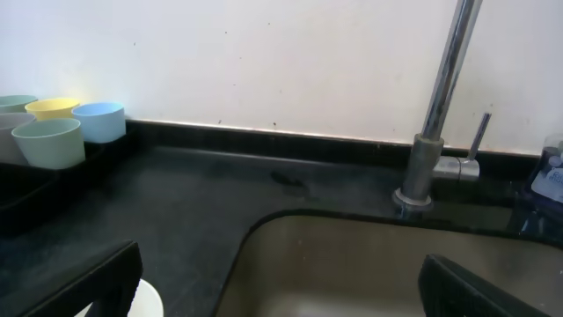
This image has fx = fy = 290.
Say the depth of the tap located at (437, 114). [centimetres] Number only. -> 35.6
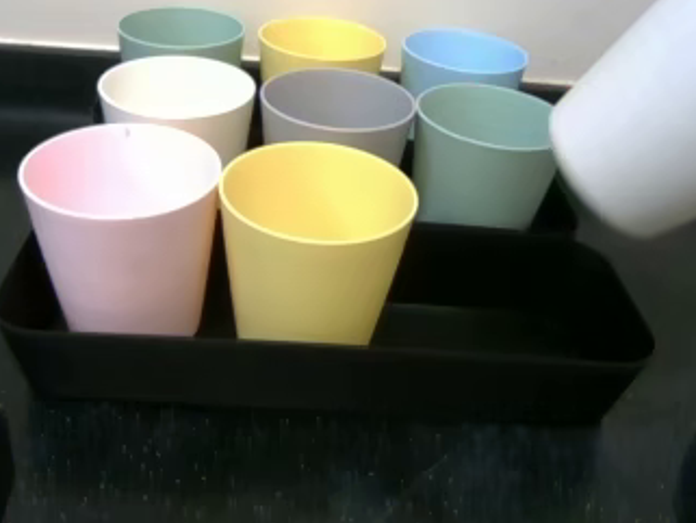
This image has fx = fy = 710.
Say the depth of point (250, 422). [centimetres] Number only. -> 28.2
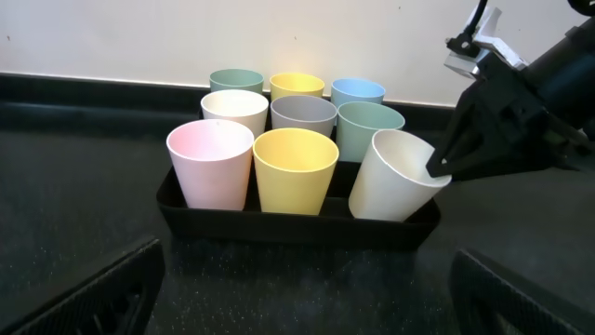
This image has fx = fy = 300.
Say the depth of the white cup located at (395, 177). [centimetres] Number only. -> 24.5
